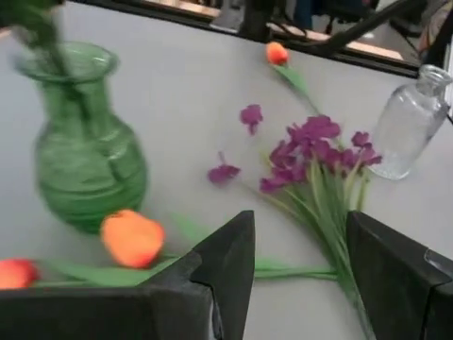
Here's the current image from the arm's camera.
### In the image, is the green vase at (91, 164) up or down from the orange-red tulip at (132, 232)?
Up

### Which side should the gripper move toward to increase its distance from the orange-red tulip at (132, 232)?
Right

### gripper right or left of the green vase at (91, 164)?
Right

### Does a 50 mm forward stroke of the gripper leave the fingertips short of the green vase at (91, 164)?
Yes

